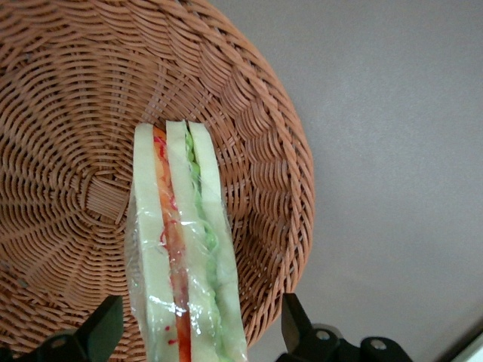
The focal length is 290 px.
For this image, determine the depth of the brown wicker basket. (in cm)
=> ~19.9 cm.
